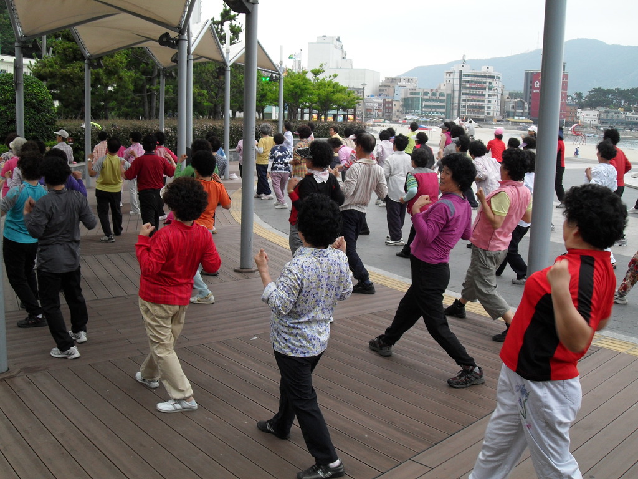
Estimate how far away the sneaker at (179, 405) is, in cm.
467.3
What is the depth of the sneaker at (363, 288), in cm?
775.0
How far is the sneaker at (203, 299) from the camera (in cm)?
724.0
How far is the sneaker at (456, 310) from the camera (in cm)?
695.6
